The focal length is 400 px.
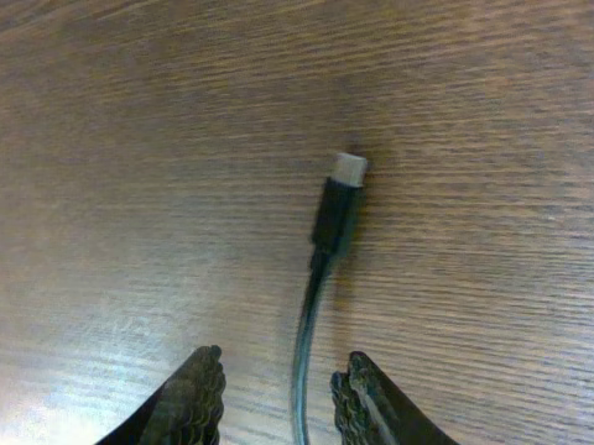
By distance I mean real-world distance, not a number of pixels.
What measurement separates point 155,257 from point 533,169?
12.5 cm

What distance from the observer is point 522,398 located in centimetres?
10.7

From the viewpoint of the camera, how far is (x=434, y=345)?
0.113m

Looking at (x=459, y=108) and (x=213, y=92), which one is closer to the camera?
(x=459, y=108)

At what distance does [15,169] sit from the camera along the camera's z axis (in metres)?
0.173

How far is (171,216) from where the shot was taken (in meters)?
0.141

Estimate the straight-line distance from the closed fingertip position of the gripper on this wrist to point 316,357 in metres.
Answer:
0.040

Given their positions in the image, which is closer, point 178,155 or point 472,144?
point 472,144

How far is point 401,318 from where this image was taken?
11.5 centimetres

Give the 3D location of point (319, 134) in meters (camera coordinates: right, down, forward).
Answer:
(0.006, -0.024, 0.109)

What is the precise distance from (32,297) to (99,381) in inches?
2.14

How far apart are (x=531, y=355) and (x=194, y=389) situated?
0.083 meters

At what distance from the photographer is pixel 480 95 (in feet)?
0.299

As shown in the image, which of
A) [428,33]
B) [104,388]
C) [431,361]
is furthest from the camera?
[104,388]

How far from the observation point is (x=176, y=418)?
0.206ft

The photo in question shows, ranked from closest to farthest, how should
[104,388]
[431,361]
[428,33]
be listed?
1. [428,33]
2. [431,361]
3. [104,388]

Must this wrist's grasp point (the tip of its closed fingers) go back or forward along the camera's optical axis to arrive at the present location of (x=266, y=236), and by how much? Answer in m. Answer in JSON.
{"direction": "forward", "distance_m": 0.031}

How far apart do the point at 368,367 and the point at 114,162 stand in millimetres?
116

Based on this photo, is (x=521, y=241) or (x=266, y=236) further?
(x=266, y=236)

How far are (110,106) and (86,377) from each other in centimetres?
13.8

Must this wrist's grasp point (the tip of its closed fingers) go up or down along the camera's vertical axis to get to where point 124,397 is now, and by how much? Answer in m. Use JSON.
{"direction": "down", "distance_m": 0.049}

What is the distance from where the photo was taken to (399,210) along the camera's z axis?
10.6 centimetres

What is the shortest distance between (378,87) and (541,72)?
35 mm

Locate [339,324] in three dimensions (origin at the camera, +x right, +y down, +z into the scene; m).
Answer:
(0.013, 0.031, 0.124)

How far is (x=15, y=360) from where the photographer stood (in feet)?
0.739

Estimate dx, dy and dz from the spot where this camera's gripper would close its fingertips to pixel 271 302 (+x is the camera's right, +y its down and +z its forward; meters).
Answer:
(-0.005, -0.008, 0.038)

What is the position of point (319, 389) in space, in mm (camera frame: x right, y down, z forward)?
(8, 56, 135)
